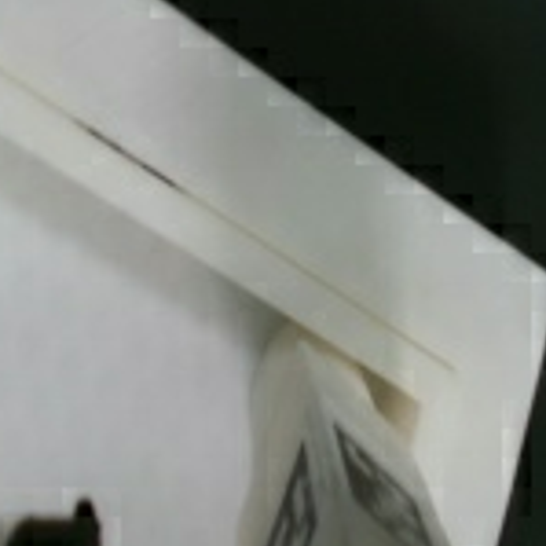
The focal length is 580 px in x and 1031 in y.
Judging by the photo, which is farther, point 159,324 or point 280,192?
point 159,324

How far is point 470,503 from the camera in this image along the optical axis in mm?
139

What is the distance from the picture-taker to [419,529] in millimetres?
102

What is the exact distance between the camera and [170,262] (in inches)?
6.06

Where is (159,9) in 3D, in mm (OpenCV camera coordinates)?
(-24, -31, 122)

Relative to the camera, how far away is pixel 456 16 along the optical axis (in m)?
0.155

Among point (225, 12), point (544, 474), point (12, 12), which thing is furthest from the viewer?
point (544, 474)

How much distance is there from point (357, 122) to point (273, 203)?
39 millimetres

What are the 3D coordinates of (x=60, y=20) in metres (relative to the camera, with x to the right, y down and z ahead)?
(-0.044, -0.029, 0.121)

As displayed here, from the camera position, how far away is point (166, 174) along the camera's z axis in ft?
0.413

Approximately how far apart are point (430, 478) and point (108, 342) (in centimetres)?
8.5

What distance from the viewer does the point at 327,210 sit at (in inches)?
5.09

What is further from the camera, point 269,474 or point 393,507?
point 269,474

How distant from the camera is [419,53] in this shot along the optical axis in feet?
0.510

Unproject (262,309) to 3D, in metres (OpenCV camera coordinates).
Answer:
(-0.003, 0.006, 0.158)

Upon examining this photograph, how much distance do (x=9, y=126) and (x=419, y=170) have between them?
10.2 centimetres

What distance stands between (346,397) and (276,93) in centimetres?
4.0

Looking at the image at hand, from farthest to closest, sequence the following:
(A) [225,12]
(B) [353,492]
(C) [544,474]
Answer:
1. (C) [544,474]
2. (A) [225,12]
3. (B) [353,492]

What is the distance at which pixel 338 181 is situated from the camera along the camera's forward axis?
129 millimetres

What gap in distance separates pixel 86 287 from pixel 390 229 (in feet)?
0.259

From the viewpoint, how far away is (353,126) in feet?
0.514

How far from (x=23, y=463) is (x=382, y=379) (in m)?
0.095

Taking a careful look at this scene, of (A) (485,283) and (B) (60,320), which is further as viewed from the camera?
(B) (60,320)
